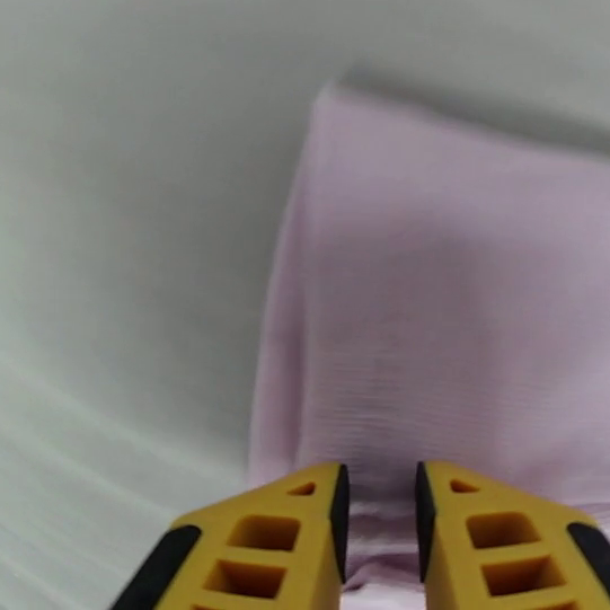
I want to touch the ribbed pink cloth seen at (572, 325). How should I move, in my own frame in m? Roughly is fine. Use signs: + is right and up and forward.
0.04, 0.03, 0.02

